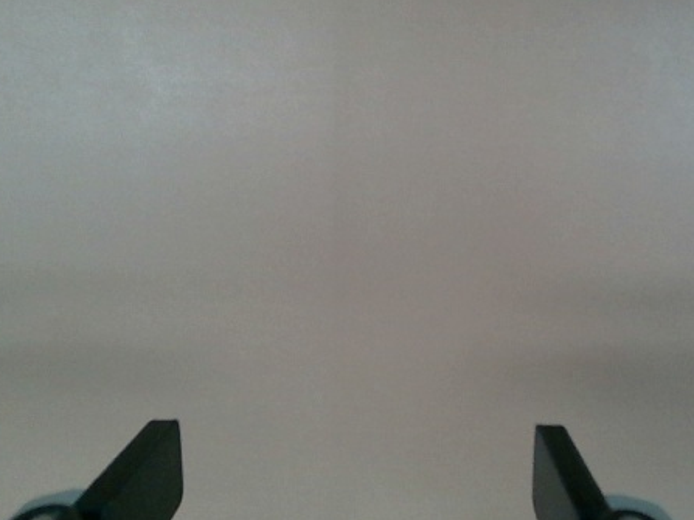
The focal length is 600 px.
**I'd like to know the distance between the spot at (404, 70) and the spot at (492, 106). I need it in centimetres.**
Roughly 8.9 cm in a straight line.

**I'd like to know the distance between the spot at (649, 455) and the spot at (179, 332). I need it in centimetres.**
Roughly 48.6 cm in a straight line.

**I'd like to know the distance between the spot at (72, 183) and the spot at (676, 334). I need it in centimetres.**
Roughly 60.6 cm in a straight line.

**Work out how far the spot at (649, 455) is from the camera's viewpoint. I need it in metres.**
0.589 m, roughly.

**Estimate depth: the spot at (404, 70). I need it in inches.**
It's roughly 21.5 in from the lens.

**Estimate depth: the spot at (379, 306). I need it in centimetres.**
Estimated at 59.2 cm.

